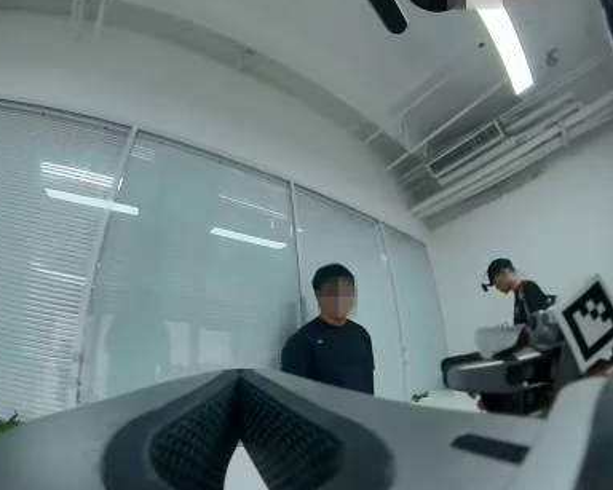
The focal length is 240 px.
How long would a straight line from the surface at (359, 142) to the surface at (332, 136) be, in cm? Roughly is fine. 56 cm
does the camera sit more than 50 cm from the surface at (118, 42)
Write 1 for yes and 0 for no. 1
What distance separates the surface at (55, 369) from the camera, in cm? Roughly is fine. 49 cm
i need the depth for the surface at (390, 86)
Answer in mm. 2209 mm
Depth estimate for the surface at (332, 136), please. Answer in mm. 2515 mm
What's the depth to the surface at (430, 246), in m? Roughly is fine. 3.20 m
